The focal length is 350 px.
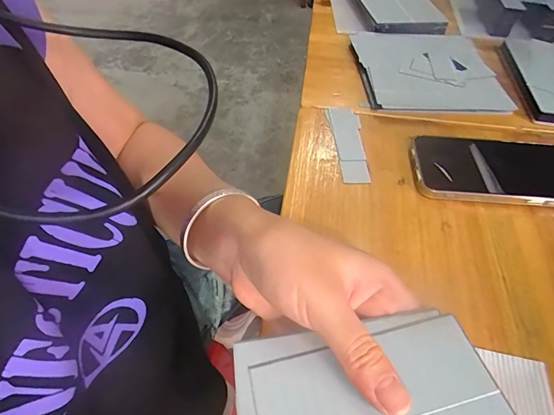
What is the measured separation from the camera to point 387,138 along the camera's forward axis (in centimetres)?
36.8

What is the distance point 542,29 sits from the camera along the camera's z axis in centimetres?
48.3

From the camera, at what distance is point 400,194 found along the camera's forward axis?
0.322m

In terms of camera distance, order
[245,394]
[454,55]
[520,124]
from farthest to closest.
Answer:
[454,55], [520,124], [245,394]

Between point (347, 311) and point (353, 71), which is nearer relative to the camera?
point (347, 311)

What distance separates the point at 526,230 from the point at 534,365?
0.120 m

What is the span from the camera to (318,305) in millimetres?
165

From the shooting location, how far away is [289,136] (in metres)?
1.525

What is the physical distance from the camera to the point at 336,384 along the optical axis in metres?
0.164

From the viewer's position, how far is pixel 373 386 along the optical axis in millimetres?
152

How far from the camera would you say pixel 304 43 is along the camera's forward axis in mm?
1997

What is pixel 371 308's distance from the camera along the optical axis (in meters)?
0.187

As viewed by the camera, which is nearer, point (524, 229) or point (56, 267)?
point (56, 267)

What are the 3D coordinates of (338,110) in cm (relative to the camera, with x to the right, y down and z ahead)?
(6.9, -10.9, 39.2)

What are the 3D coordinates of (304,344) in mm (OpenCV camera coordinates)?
(14, 69, 178)

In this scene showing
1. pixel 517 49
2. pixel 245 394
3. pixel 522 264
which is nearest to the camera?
pixel 245 394

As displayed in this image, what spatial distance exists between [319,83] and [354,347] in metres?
0.341

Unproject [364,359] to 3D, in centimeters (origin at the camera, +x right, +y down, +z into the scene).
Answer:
(3.9, 6.8, 15.6)

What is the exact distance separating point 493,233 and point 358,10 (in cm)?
39.6

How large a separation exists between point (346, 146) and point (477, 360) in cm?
23.7

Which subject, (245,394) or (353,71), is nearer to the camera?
(245,394)

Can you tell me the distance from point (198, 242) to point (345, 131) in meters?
0.212

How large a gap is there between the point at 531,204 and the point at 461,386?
22.8 cm
